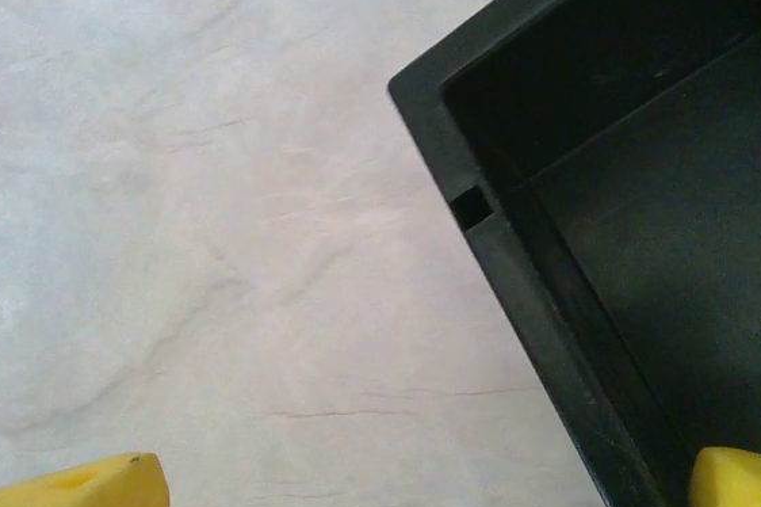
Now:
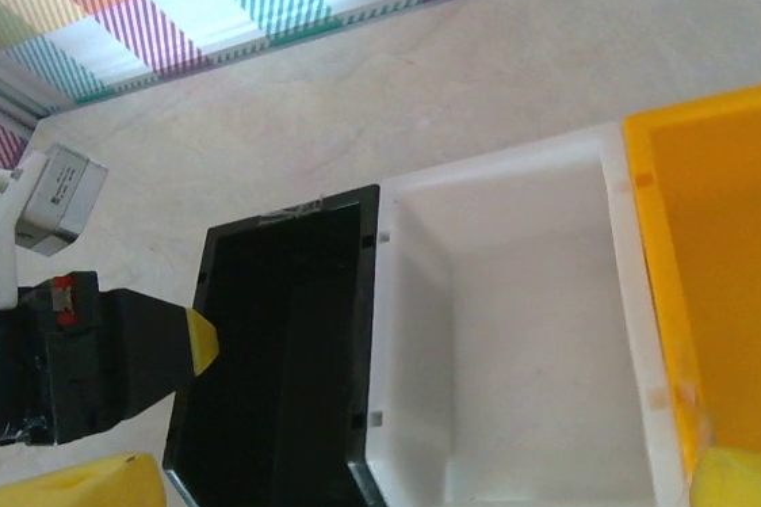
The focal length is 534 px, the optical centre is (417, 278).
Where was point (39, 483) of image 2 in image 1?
on the gripper
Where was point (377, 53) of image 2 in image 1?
out of view
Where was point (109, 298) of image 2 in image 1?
moved
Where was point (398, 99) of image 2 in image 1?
out of view
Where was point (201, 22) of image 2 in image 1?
out of view
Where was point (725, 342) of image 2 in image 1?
out of view
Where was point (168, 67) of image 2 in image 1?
out of view
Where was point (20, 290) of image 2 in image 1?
out of view
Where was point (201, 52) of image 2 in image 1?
out of view
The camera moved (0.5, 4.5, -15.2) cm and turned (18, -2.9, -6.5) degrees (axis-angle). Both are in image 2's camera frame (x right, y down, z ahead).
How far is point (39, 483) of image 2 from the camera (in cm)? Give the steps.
In image 1: it moves with the camera, so can't triangulate
Estimated depth ≈ 7.8 cm
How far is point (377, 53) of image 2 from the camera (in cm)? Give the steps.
In image 1: out of view, so can't triangulate
Estimated depth ≈ 45.0 cm
